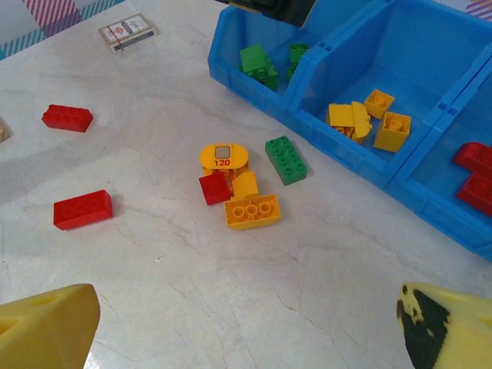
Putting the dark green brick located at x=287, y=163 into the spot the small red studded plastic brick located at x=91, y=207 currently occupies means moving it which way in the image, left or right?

left

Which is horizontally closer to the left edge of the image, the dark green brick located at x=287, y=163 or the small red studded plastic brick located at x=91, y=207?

the small red studded plastic brick

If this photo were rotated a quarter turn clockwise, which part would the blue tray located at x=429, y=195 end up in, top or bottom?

bottom

